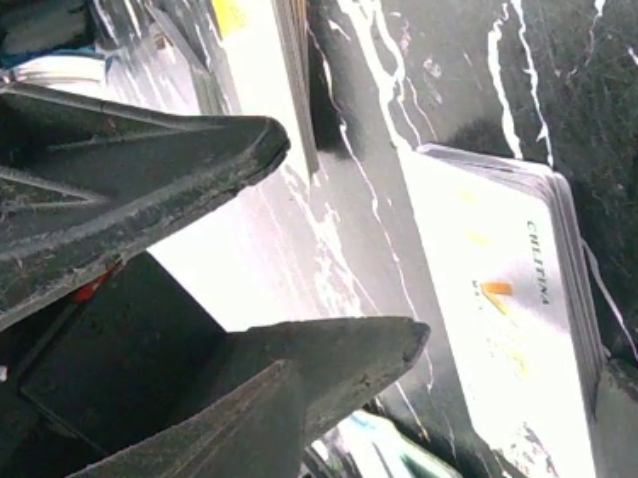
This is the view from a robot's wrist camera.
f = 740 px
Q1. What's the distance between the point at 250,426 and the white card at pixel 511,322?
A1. roughly 0.07 m

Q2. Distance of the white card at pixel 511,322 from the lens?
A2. roughly 0.15 m

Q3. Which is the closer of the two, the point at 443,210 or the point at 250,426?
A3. the point at 250,426

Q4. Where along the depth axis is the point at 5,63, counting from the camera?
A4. roughly 0.59 m

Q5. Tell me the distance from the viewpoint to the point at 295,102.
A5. roughly 0.22 m

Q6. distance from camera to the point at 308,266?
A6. roughly 0.34 m

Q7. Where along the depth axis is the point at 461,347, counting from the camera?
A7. roughly 0.19 m

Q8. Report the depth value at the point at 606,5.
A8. roughly 0.10 m

